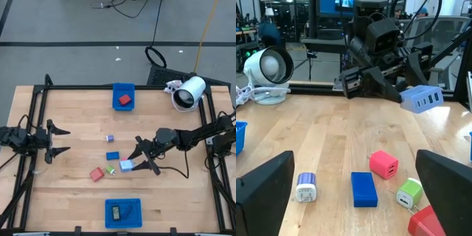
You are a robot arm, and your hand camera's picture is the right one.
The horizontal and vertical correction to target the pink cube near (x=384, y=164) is 7.4 cm right and 13.9 cm down.
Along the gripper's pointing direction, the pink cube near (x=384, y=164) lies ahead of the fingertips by 21.7 cm.
